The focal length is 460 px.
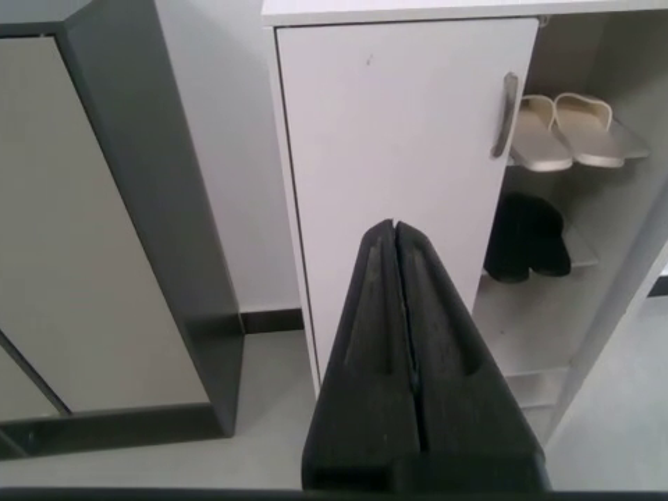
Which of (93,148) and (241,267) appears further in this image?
(241,267)

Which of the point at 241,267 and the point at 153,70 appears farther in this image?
the point at 241,267

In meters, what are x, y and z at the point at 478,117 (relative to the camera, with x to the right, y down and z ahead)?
(0.161, -0.149, 0.506)

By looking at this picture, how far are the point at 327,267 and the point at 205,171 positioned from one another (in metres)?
0.362

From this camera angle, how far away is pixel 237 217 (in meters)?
0.939

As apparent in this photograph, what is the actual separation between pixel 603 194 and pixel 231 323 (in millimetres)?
770

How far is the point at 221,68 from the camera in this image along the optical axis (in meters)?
0.749

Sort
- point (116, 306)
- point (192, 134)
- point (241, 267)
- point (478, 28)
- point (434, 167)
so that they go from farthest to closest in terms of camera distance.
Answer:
point (241, 267) > point (192, 134) > point (116, 306) > point (434, 167) > point (478, 28)

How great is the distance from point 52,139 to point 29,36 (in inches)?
4.06

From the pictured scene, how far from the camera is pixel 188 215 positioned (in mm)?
777

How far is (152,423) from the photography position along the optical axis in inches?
36.46

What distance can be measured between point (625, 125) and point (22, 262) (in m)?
0.872

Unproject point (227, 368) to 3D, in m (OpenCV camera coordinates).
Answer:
(-0.218, 0.242, 0.950)

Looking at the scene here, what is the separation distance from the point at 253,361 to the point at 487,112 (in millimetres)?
778

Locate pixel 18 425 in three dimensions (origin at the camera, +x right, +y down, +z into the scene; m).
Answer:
(-0.583, 0.324, 0.869)

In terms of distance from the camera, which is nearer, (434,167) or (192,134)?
(434,167)

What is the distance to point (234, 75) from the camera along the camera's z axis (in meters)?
0.757

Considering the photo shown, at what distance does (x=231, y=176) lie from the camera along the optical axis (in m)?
0.875

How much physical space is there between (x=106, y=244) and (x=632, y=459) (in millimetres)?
1024

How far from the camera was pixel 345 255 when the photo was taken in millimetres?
626

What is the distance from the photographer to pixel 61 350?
2.346 ft

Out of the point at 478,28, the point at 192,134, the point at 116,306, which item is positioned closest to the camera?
the point at 478,28

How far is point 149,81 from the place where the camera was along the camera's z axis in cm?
63.2
